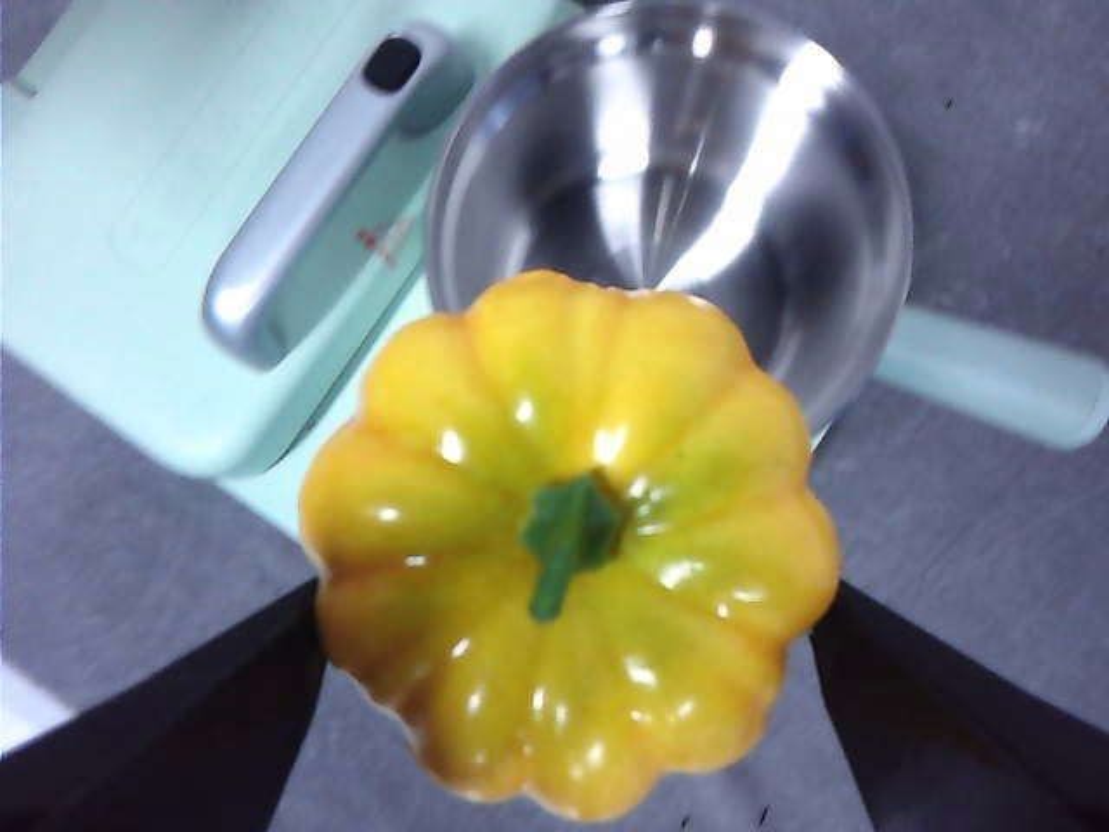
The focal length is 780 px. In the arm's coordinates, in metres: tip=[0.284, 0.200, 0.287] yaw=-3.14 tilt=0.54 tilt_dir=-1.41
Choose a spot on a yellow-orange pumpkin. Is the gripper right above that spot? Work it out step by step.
Yellow-orange pumpkin: at (572, 536)
Where the gripper would land: (574, 601)
Error right in the image: about 0.001 m
Error up in the image: about 0.010 m
Image right, in the arm's axes = (cos(yaw), sin(yaw)) = (cos(-3.14), sin(-3.14)) = (-1.000, -0.002)
Image up, in the arm's axes = (-sin(yaw), cos(yaw)) = (0.002, -1.000)
Move = error right * image right + error up * image up = 0.001 * (-1.000, -0.002) + 0.010 * (0.002, -1.000) = (-0.001, -0.010) m
Goal = tip + move = (0.284, 0.200) + (-0.001, -0.010) = (0.283, 0.190) m
Length of the move = sqrt((-0.001)^2 + (-0.010)^2) = 0.010 m
Lined up (within 0.02 m)? 0.010 < 0.02, so yes
